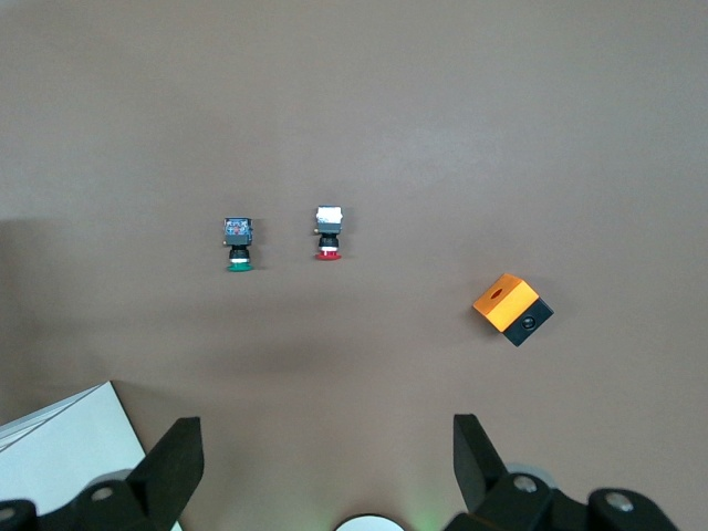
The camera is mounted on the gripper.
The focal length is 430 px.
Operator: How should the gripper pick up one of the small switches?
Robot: Grip it gently by the sides of its body, without pressing on its coloured end.
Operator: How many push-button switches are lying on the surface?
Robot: There are two push-button switches on the surface.
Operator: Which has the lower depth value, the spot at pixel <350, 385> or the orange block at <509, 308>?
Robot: orange block at <509, 308>
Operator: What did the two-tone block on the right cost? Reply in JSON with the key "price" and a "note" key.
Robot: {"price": null, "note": "The photo doesn't show what it cost, so I can't tell."}
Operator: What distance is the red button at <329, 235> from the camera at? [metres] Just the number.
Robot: 0.630
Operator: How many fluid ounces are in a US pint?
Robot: 16 US fluid ounces
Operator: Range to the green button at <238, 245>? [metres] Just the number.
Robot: 0.626
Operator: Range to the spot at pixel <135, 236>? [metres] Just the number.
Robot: 0.657
